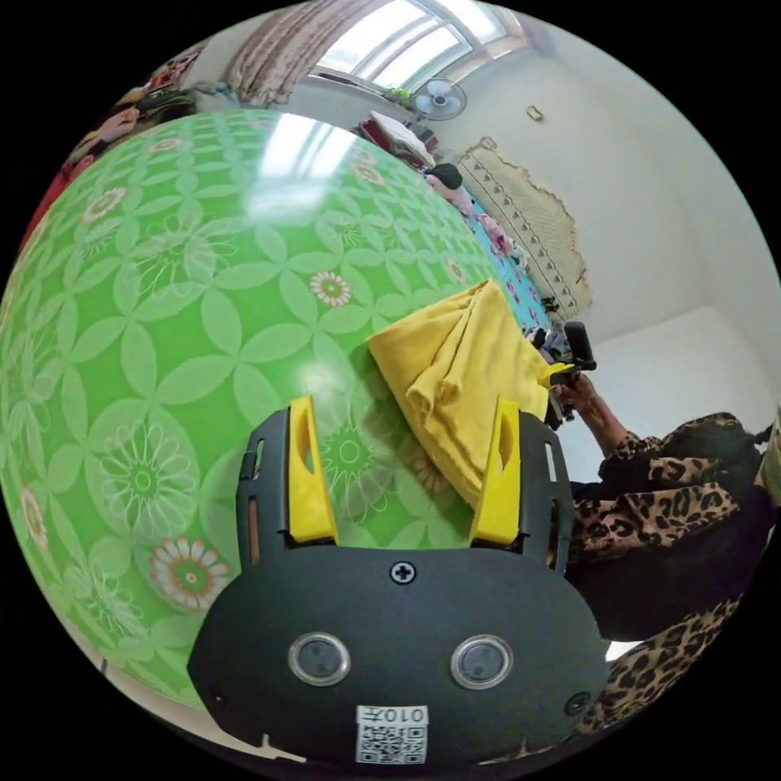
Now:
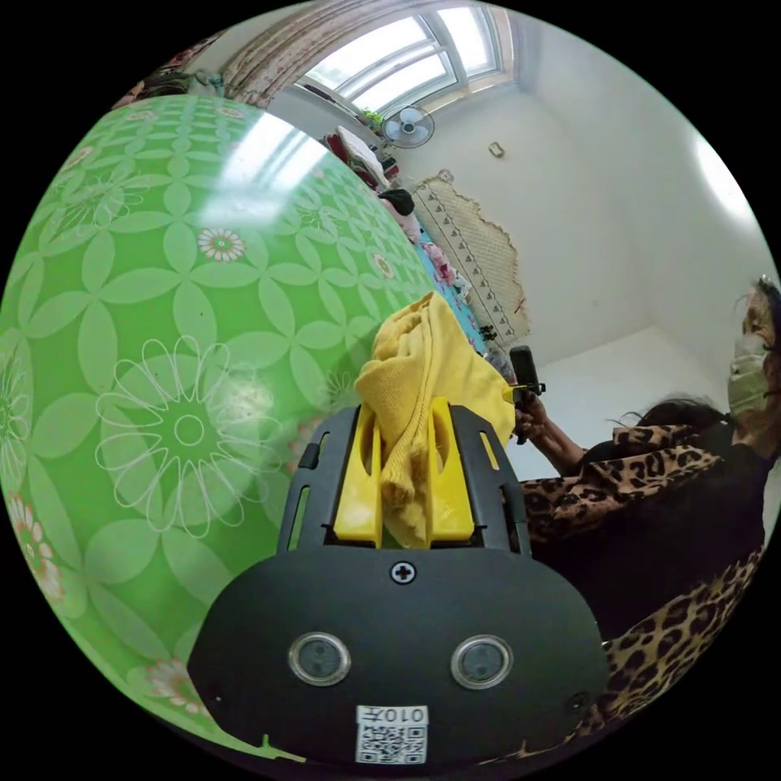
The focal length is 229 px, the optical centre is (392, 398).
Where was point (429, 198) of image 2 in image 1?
[475, 167]
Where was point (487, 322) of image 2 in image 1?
[549, 293]
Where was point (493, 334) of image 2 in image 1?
[555, 306]
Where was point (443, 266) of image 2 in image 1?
[500, 237]
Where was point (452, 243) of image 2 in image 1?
[506, 212]
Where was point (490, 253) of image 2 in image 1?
[547, 221]
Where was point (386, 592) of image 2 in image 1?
on the gripper
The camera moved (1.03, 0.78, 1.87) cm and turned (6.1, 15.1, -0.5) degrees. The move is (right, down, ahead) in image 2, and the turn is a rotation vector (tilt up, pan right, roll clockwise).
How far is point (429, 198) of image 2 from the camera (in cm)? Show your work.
In image 1: (475, 167)
Lens distortion: too large to triangulate
Estimated depth ≈ 200.4 cm
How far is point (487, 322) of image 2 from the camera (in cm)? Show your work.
In image 1: (549, 293)
Lens distortion: too large to triangulate
Estimated depth ≈ 261.9 cm
